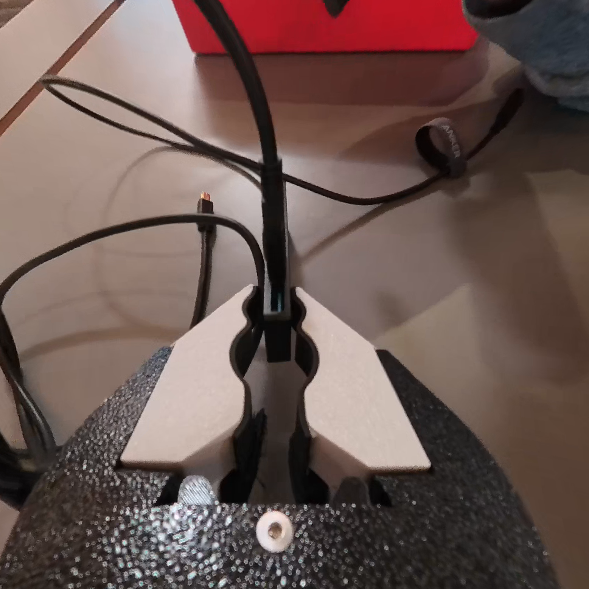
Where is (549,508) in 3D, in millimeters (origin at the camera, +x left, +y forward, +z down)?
(-99, 120, 84)

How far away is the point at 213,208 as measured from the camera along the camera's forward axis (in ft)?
0.70

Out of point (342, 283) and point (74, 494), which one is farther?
point (342, 283)

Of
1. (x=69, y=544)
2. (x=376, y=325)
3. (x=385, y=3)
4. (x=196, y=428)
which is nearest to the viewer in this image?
(x=69, y=544)

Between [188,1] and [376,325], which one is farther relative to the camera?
[188,1]

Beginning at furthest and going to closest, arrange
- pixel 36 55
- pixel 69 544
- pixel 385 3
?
pixel 36 55 → pixel 385 3 → pixel 69 544

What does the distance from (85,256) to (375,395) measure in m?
0.22

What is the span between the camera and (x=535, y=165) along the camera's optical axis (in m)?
0.21

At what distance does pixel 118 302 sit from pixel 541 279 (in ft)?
0.79

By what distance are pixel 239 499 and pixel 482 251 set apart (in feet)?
0.60

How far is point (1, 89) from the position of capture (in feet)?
1.13

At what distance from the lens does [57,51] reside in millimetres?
376

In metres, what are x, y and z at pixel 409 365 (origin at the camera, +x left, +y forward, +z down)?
(-0.056, 0.152, 0.036)

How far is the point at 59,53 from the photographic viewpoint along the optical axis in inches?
14.71

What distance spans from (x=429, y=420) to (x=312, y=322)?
4.7 centimetres

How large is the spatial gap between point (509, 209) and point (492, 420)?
128mm

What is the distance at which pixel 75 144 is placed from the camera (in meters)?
0.28

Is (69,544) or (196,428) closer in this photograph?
(69,544)

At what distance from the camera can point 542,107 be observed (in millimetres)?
243

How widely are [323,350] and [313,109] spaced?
24.2 cm

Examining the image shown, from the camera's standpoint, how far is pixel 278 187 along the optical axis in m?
0.11

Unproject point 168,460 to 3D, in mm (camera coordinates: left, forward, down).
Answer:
(26, 59, 35)

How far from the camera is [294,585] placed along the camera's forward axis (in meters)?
0.04
